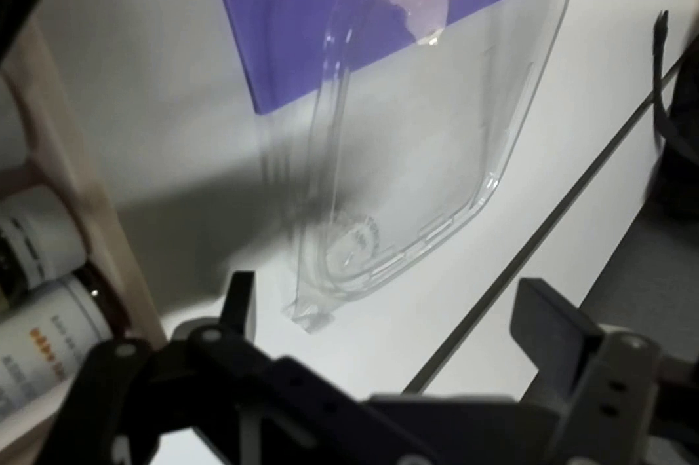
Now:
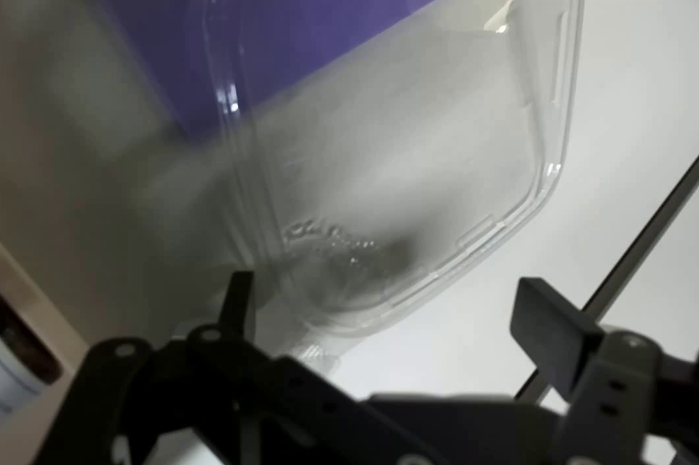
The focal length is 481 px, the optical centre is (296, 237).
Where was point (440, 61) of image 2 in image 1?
[437, 79]
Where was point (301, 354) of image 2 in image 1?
[303, 311]
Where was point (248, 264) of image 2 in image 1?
[278, 227]
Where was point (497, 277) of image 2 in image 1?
[437, 264]
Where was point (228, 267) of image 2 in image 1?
[263, 227]
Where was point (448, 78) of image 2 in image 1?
[439, 95]
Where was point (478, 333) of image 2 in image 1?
[417, 307]
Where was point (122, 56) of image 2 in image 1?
[221, 24]
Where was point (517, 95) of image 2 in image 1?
[478, 118]
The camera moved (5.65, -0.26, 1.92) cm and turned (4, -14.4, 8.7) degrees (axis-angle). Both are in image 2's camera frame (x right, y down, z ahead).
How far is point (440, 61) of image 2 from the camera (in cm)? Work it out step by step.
Same point in image 1: (437, 79)
Lens distortion: small
Without the rotation = (437, 79) rotated by (-4, 14.4, -8.7) degrees = (550, 70)
Disparity in x = 550 - 440 = 110 px
Pixels from centre = 550 - 296 = 254 px
Depth = (focal length * move right - pixels from centre * move ahead) / disparity = (481 * 5.65 - 254 * 1.92) / 110 = (2717.65 - 487.68) / 110 = 2229.97 / 110 = 20.3 cm
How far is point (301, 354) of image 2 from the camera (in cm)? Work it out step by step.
Same point in image 1: (303, 311)
Lens distortion: small
Without the rotation = (303, 311) rotated by (-4, 14.4, -8.7) degrees = (442, 338)
Disparity in x = 442 - 301 = 141 px
Pixels from centre = 442 - 296 = 146 px
Depth = (focal length * move right - pixels from centre * move ahead) / disparity = (481 * 5.65 - 146 * 1.92) / 141 = (2717.65 - 280.32) / 141 = 2437.33 / 141 = 17.3 cm
